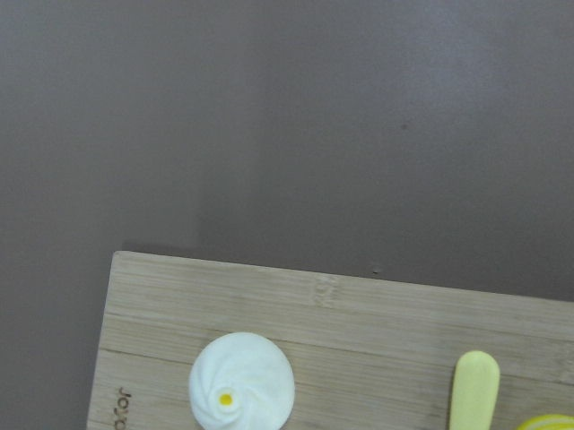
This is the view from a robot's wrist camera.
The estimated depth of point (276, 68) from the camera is 290 mm.
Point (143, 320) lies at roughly 268 mm from the camera.
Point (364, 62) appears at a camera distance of 279 mm.
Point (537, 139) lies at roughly 252 mm from the camera.
